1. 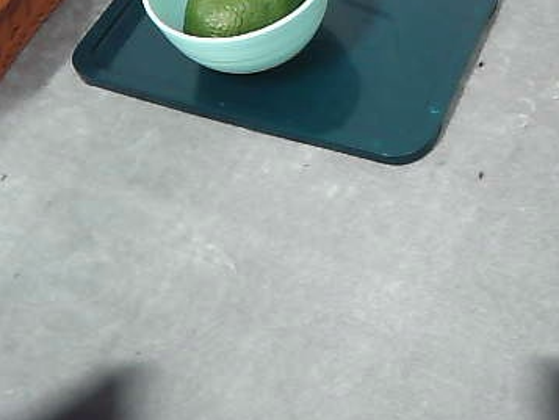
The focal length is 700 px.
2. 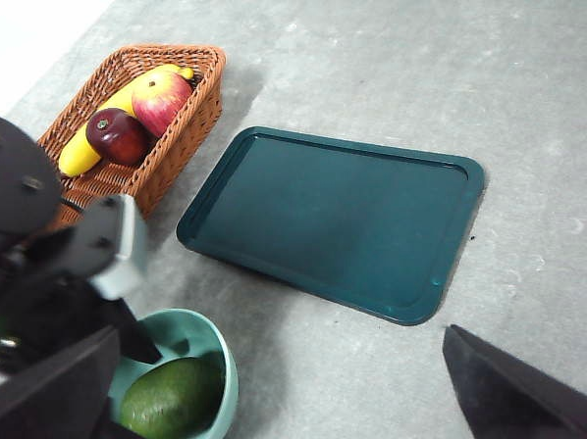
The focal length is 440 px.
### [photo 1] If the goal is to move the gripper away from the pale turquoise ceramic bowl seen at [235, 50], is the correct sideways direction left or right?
right

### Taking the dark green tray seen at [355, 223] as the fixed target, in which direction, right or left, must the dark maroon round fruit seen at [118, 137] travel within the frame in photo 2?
right

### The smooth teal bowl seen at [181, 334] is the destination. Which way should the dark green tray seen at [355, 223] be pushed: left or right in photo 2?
left

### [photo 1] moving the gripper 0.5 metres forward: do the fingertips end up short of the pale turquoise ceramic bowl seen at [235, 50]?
no

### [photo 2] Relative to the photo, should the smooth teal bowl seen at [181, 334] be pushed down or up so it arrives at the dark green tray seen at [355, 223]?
up

